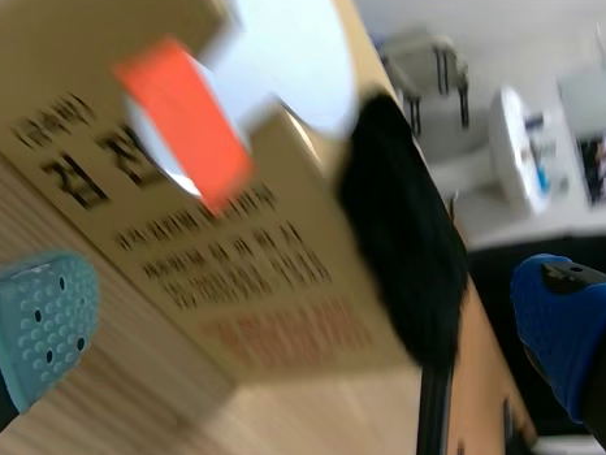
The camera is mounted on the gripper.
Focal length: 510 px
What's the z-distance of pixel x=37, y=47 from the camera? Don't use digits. Fourteen centimetres
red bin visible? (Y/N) N
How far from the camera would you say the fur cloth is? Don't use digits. Sixteen centimetres
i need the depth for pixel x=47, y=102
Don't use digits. Fifteen centimetres
